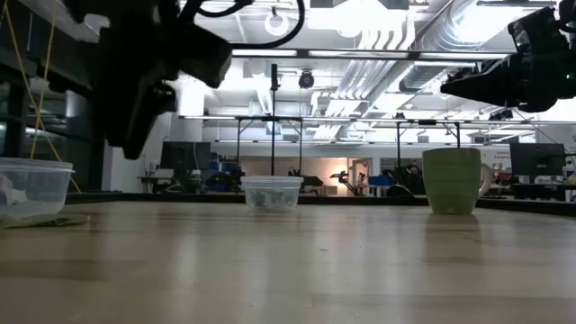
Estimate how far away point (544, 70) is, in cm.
31.4
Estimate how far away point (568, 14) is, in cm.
33.3
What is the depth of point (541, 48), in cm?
36.1
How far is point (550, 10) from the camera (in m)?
0.34
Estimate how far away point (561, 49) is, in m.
0.36
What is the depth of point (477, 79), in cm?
40.0
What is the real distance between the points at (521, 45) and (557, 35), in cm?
5.1
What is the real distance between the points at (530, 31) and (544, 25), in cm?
2.0
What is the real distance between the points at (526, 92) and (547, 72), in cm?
7.4
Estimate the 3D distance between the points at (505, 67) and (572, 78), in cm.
7.8
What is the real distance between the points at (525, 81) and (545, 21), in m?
0.07
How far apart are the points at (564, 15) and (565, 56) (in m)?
0.05
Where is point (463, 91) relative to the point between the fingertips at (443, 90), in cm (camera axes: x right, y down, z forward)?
1.9, 0.5, -1.7
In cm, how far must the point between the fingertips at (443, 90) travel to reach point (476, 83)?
4.2
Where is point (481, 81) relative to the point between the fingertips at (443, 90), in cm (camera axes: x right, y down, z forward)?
3.7, -0.5, -3.0
